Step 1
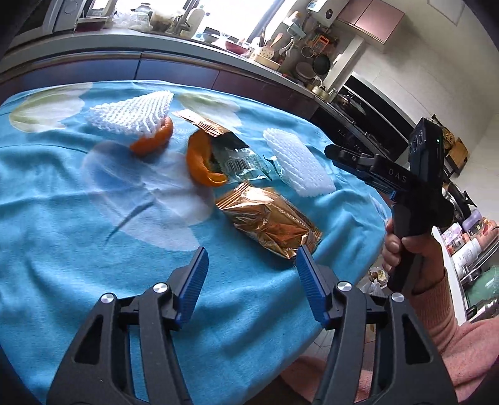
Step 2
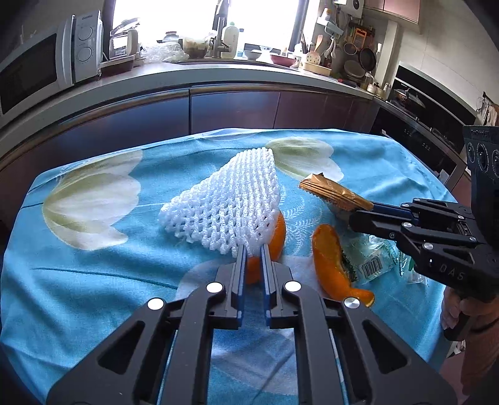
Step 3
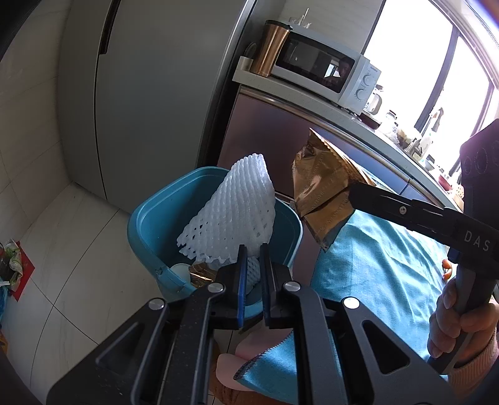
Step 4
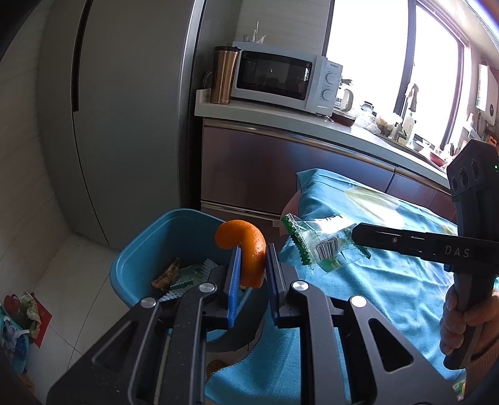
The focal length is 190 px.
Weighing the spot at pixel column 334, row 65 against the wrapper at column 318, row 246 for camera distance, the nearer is the wrapper at column 318, row 246.
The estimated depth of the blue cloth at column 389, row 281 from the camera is 19.2 cm.
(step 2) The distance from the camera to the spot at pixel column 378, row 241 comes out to 15.6 cm.
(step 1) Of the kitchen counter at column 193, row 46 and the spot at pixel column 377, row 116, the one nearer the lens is the kitchen counter at column 193, row 46.
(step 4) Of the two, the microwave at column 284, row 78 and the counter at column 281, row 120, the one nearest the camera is the counter.
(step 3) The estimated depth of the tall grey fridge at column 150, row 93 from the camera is 46.2 cm.
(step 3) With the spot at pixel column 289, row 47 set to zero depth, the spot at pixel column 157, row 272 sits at -38.3 cm.
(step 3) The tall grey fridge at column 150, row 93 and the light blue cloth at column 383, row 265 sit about 68.5 cm from each other.
